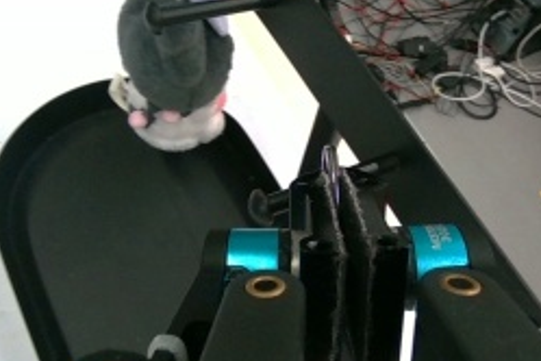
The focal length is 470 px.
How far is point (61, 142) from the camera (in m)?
0.310
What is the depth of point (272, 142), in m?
0.345
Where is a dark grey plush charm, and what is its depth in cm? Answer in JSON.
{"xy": [174, 59], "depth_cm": 19.1}
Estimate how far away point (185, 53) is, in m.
0.189
